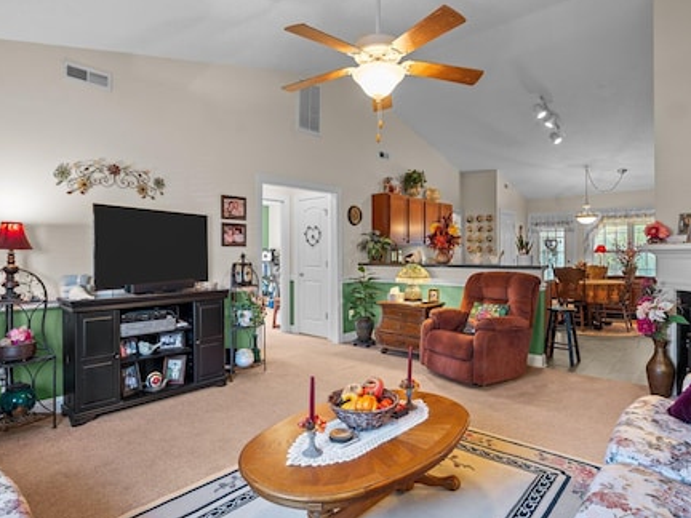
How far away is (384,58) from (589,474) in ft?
8.39

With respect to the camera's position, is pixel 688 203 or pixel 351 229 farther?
pixel 351 229

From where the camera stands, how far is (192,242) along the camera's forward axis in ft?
13.6

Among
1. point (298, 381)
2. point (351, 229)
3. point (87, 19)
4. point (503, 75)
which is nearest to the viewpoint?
point (87, 19)

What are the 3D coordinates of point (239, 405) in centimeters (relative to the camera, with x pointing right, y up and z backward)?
(-87, -119, -354)

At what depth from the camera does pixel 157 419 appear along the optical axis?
326cm

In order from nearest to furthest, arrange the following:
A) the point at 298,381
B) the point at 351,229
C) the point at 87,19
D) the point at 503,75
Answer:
the point at 87,19, the point at 298,381, the point at 503,75, the point at 351,229

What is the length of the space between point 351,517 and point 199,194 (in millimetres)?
3371

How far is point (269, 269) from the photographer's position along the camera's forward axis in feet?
25.8

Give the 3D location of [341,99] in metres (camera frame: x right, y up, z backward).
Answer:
(-0.05, 2.11, -5.72)

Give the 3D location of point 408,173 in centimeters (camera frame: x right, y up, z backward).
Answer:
(96, 131, -658)

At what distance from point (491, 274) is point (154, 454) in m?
3.39

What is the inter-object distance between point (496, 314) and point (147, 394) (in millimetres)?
3204

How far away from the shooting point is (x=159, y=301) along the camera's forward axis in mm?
3616

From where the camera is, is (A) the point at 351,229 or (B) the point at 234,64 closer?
(B) the point at 234,64

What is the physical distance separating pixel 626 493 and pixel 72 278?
377 cm

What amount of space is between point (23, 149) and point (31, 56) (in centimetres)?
70

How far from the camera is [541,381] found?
4081 mm

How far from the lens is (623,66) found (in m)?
4.48

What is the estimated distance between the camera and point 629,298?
6.84 metres

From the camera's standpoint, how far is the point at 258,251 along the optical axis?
4842 millimetres

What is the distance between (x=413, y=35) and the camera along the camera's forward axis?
228 centimetres

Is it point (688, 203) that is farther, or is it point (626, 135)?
point (626, 135)
